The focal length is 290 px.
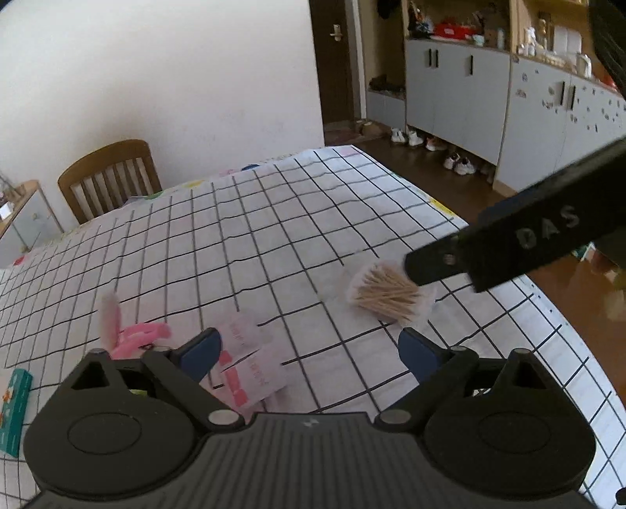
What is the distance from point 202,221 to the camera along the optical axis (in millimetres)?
392

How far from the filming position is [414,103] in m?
2.085

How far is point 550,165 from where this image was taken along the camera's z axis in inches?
47.73

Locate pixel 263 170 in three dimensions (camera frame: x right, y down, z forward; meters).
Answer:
(-0.081, -0.156, 0.487)

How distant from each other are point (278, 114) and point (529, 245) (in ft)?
4.065

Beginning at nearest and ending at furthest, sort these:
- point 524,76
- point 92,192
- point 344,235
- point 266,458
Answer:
point 266,458, point 344,235, point 92,192, point 524,76

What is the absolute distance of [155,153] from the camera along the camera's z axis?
1.000 m

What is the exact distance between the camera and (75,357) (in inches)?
9.24

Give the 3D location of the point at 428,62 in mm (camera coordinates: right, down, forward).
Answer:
(888, -1501, 1703)

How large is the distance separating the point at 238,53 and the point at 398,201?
0.969 meters

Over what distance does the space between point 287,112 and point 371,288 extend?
3.667ft

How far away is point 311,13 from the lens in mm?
2064

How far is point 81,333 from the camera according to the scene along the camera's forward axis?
0.260 m

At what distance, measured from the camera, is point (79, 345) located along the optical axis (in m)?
0.248

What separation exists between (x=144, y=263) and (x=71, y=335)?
0.139 meters

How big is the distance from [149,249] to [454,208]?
172.2cm

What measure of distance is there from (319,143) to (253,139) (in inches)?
12.55

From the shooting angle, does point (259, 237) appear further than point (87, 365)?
Yes

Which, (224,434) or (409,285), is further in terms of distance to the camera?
(409,285)

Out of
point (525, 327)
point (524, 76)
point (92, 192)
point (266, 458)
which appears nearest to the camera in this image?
point (266, 458)

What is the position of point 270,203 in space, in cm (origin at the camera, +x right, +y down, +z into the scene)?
(-5.7, -8.2, 40.6)

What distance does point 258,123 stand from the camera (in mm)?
1120

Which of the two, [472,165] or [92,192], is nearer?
[92,192]
